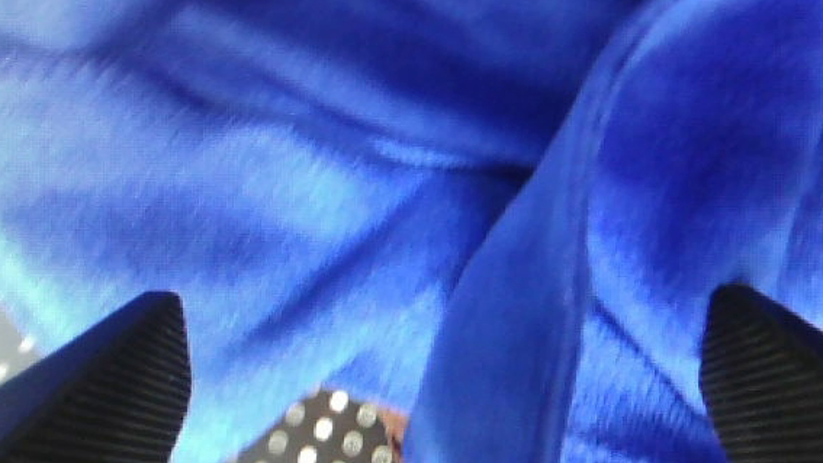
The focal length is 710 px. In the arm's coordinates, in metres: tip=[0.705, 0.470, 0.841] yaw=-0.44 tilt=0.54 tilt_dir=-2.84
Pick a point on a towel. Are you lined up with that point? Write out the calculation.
Towel: at (420, 97)
Where the gripper would land: (443, 341)
Error right in the picture ≈ -0.023 m
Error up in the picture ≈ 0.018 m
Picture right, in the arm's axes = (cos(yaw), sin(yaw)) = (cos(-0.44), sin(-0.44)) = (0.905, -0.426)
Picture up, in the arm's axes = (-sin(yaw), cos(yaw)) = (0.426, 0.905)
Move = error right * picture right + error up * picture up = -0.023 * (0.905, -0.426) + 0.018 * (0.426, 0.905) = (-0.013, 0.026) m
New position = tip + move = (0.705, 0.470) + (-0.013, 0.026) = (0.692, 0.496) m
Length of the move = sqrt((-0.013)^2 + 0.026^2) = 0.029 m
Lined up (within 0.02 m)? 0.029 >= 0.02, so no
